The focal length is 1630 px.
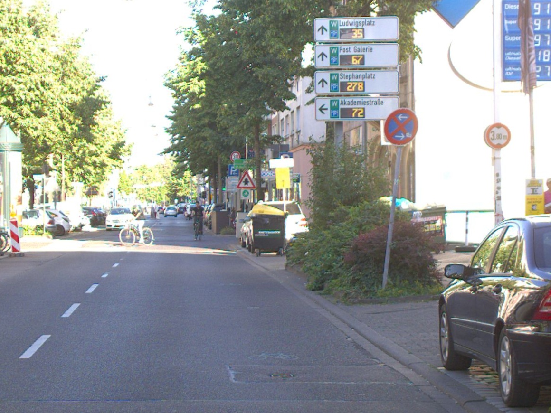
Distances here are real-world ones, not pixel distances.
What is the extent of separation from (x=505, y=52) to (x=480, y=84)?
1.14 m

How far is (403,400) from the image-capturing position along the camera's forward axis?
42.4ft

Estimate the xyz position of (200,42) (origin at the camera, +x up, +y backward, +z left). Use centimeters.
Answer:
(626, -6237, 287)

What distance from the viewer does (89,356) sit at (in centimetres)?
1608

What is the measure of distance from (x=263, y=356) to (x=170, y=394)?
11.4ft

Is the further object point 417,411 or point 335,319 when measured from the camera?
point 335,319

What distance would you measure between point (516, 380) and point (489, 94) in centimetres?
3565

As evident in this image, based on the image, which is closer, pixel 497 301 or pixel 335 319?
pixel 497 301

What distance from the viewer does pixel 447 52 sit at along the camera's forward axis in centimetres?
4750

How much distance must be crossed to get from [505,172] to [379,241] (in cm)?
2238

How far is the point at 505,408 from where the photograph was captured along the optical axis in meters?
12.3

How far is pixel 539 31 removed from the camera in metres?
32.7

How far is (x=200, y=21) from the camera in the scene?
6253 centimetres

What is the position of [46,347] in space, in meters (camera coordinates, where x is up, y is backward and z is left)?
(-1.49, -17.11, 2.42)

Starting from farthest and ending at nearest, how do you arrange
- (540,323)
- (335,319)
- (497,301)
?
(335,319)
(497,301)
(540,323)

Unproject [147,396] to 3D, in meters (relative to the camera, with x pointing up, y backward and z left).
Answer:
(-1.52, -13.00, 1.03)

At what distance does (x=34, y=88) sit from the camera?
5191 centimetres

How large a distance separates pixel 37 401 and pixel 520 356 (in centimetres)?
372

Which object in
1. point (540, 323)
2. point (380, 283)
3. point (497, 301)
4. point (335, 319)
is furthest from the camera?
point (380, 283)

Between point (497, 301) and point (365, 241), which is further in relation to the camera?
point (365, 241)

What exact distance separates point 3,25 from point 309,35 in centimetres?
1868

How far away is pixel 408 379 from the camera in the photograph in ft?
47.6

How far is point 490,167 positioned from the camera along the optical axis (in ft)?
155
